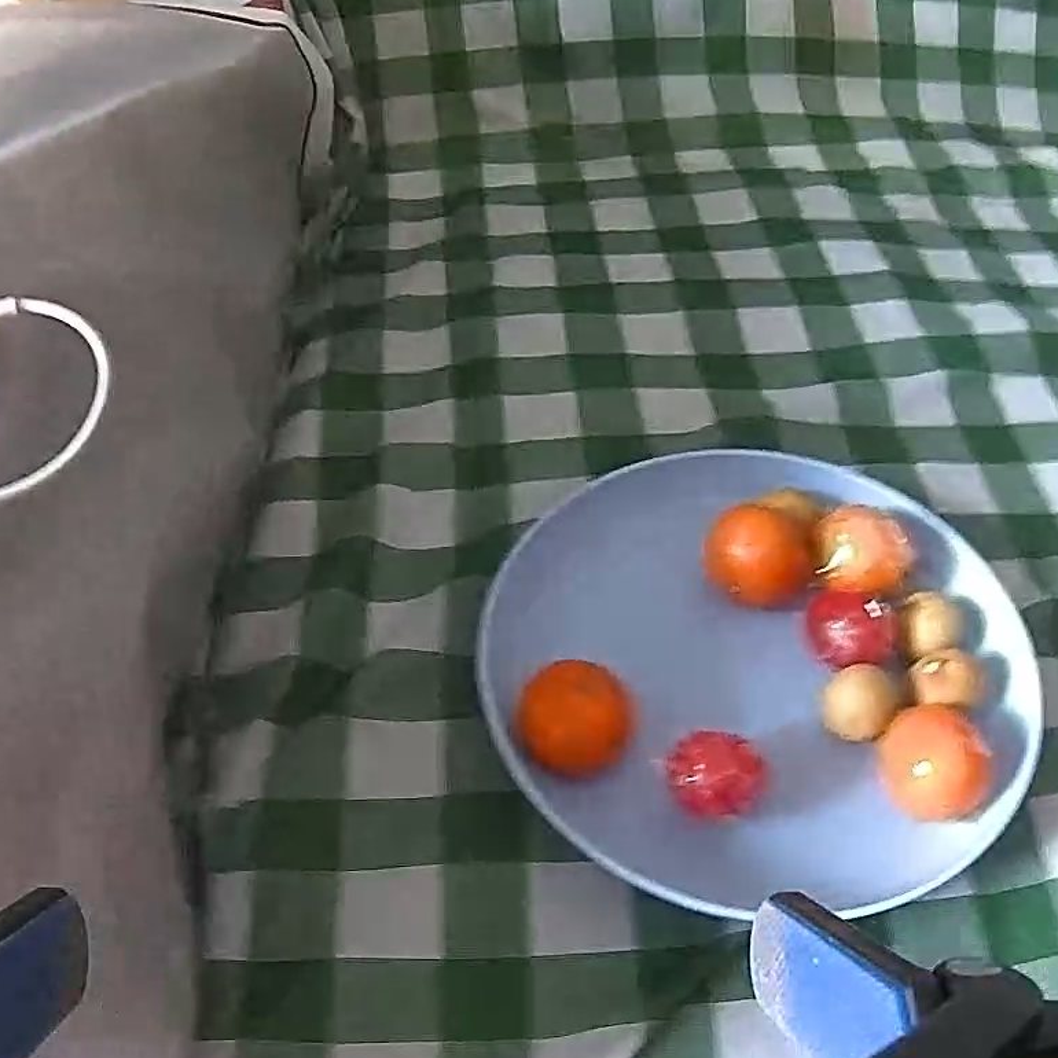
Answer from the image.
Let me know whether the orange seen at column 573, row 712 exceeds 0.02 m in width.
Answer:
Yep
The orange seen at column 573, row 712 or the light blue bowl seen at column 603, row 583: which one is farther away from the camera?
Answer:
The light blue bowl
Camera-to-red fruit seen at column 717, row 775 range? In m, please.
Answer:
About 0.297 m
